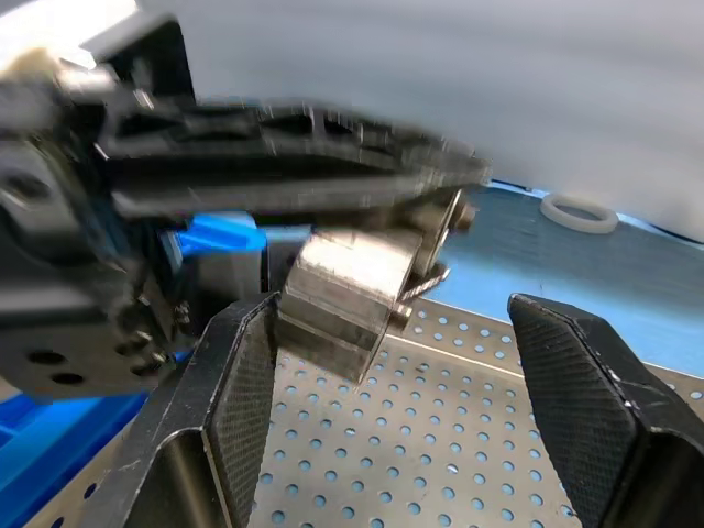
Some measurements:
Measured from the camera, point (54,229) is seven centimetres away.
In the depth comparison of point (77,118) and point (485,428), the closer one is point (77,118).
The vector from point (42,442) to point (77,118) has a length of fourteen centimetres.
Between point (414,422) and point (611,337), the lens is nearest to point (611,337).
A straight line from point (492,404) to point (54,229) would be twenty-seven centimetres long.
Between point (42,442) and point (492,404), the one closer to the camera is point (42,442).
